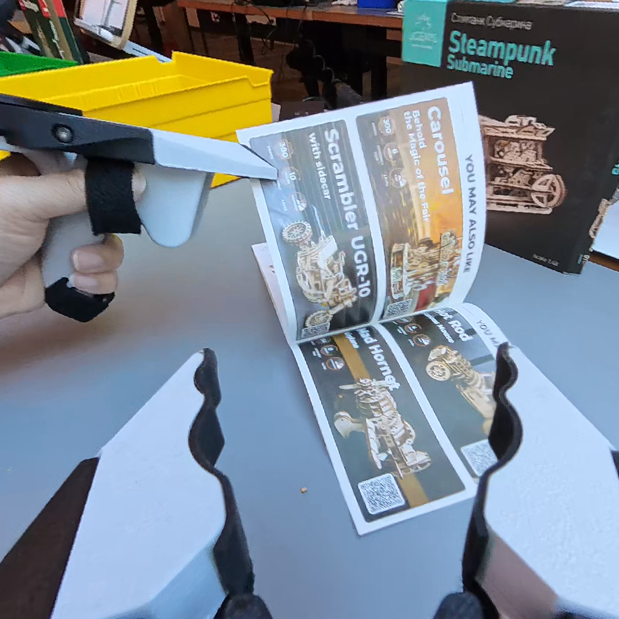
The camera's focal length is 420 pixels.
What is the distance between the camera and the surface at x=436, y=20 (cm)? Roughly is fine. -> 35cm
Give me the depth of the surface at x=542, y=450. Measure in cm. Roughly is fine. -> 8cm
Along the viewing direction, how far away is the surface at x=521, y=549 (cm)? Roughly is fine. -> 6cm
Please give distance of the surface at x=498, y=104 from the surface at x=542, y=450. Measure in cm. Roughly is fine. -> 33cm
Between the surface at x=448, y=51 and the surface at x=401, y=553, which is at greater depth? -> The surface at x=448, y=51
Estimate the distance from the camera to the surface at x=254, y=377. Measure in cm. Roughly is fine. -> 28cm
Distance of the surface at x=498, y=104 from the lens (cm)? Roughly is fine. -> 33cm
